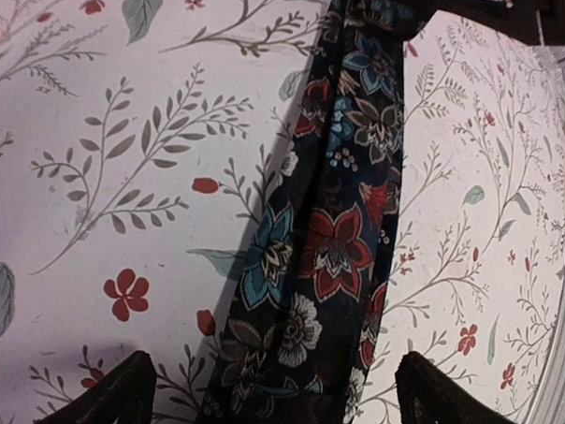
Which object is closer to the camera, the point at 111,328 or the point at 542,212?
the point at 111,328

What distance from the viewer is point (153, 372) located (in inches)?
3.67

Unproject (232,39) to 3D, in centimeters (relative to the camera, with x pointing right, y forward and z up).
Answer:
(-2.3, 13.0, 7.9)

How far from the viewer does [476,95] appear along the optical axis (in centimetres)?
19.3

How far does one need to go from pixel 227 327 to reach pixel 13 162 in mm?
101

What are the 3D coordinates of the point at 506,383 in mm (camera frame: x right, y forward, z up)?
(150, 156, -114)

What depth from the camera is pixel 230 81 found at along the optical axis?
0.126 metres

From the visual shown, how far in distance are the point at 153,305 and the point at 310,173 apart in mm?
74

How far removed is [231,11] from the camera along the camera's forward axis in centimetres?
13.3

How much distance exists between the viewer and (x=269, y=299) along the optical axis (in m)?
0.106

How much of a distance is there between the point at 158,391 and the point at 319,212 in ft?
0.284

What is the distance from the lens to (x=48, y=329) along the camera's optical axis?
84 mm

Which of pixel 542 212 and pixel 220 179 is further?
pixel 542 212

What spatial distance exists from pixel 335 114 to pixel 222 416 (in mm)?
123

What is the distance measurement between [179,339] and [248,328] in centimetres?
2.5

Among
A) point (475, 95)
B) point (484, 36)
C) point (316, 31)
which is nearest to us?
point (316, 31)

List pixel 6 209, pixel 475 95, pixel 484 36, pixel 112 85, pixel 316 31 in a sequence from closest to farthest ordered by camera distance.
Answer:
pixel 6 209 → pixel 112 85 → pixel 316 31 → pixel 475 95 → pixel 484 36

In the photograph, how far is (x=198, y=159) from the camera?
0.377 feet

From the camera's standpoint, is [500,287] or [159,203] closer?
[159,203]

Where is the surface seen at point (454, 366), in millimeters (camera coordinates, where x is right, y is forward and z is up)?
(92, 141, -82)

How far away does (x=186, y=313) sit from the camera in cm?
10.3

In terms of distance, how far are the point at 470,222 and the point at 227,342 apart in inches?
5.75

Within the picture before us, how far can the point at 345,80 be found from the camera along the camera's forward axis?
131 mm
